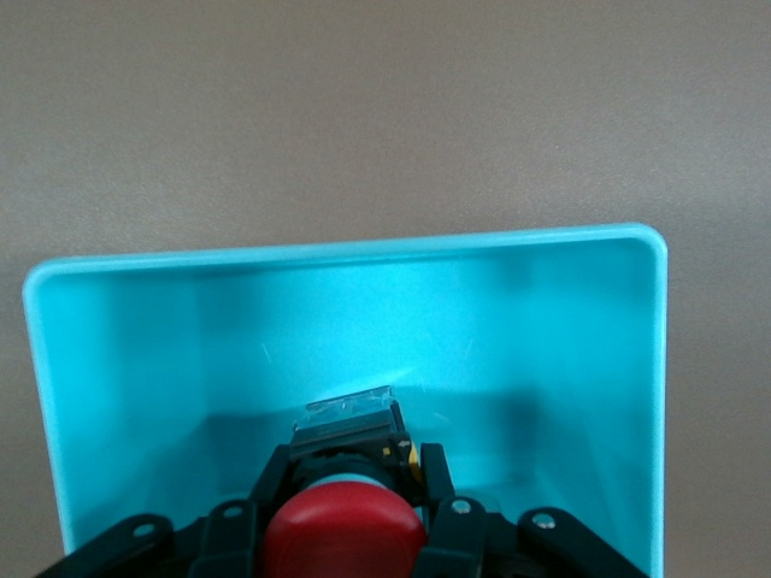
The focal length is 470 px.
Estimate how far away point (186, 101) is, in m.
0.164
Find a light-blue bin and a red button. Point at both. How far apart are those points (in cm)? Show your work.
Light-blue bin: at (517, 313), depth: about 17.5 cm
Red button: at (345, 540), depth: about 10.3 cm
Gap in the image plane: about 7.5 cm
Depth gap = 17.5 - 10.3 = 7.2 cm
Straight-line distance = sqrt(gap in the image plane^2 + depth gap^2) = sqrt(7.5^2 + 7.2^2) = 10.4 cm
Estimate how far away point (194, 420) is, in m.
0.171
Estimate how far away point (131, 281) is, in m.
0.138
